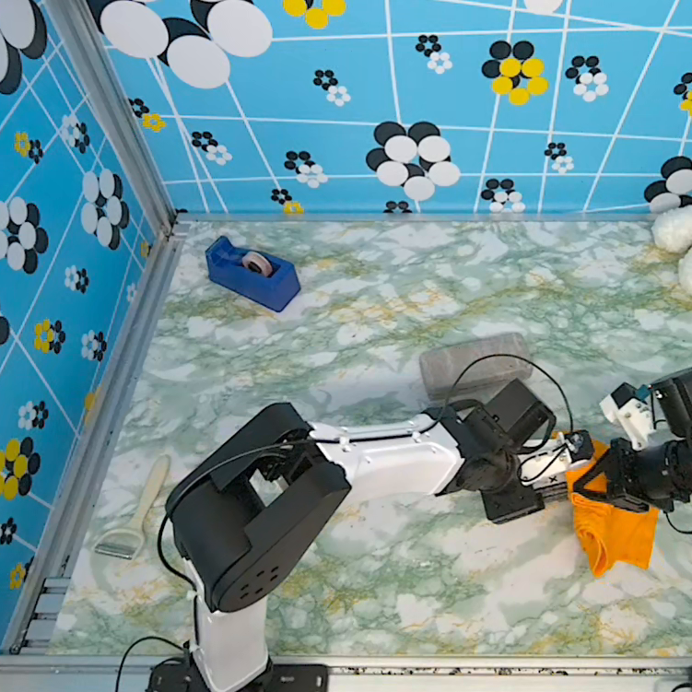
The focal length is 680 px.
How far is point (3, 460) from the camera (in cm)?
84.0
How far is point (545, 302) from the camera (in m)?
1.113
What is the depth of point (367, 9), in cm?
97.1
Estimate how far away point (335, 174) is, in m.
1.192
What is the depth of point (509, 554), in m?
0.860
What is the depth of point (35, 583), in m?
0.885
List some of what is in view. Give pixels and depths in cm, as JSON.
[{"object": "blue tape dispenser", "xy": [269, 282], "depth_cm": 106.4}]
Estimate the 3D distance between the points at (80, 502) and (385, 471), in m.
0.595
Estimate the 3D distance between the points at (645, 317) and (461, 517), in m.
0.442
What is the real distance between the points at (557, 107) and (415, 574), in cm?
72.6
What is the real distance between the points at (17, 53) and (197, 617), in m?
0.728
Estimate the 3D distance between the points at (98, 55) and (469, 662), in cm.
96.0
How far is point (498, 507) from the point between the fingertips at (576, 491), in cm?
10.6
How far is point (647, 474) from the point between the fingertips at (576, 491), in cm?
11.9
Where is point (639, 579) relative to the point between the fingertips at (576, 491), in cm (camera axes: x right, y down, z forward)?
7.9, 10.8, -0.1
